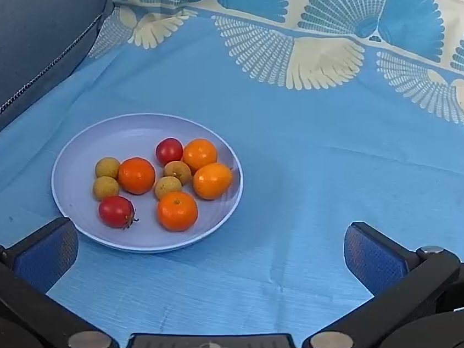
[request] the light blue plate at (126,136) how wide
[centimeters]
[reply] From the image, the width of the light blue plate at (126,136) is estimated at 19.0 centimeters.
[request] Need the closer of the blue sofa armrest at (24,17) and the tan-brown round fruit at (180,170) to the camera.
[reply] In this photo, of the blue sofa armrest at (24,17) and the tan-brown round fruit at (180,170), the one closer to the camera is the tan-brown round fruit.
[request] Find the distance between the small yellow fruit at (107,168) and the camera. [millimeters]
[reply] Looking through the camera, the small yellow fruit at (107,168) is about 408 millimeters away.
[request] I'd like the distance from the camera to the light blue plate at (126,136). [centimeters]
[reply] Measured from the camera, the light blue plate at (126,136) is 46.6 centimeters away.
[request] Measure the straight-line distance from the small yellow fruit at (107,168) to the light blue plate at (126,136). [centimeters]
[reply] From the small yellow fruit at (107,168) to the light blue plate at (126,136) it is 6.7 centimeters.
